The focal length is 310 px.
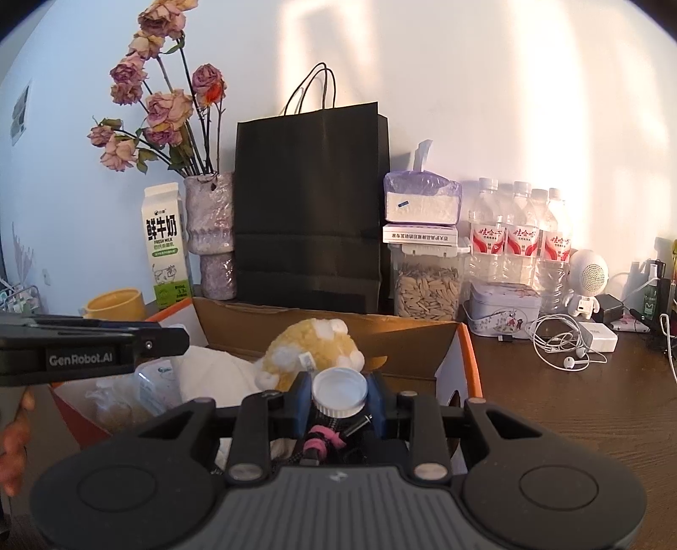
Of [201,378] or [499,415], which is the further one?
[201,378]

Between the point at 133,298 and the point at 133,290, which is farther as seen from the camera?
the point at 133,290

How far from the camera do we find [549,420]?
24.4 cm

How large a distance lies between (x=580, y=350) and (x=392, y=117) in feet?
1.573

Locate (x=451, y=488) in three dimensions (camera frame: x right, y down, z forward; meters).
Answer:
(0.022, 0.036, 0.051)

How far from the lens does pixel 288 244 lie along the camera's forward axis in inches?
19.51

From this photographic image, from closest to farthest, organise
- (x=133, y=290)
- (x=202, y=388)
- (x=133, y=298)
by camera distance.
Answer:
(x=202, y=388) → (x=133, y=298) → (x=133, y=290)

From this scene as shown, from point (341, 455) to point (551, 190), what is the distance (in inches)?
20.25

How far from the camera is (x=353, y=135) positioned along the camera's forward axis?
1.328 ft

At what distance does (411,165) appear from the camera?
49.8 cm

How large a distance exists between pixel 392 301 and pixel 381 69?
0.422 m

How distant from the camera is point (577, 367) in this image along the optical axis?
320 millimetres

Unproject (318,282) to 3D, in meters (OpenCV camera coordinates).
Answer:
(-0.033, -0.035, 0.499)

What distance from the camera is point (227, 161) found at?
593 millimetres

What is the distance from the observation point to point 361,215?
0.441m

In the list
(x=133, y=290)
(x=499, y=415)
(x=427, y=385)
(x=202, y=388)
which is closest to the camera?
(x=499, y=415)

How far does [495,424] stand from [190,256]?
0.648 m

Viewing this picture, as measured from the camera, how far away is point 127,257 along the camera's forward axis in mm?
787

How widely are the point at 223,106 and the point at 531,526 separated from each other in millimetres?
748

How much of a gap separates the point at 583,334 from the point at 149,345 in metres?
0.515

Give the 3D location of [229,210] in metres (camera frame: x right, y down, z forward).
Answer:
(-0.195, -0.168, 0.519)

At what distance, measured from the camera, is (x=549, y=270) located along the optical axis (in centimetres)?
44.5

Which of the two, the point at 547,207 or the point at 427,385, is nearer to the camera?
the point at 427,385
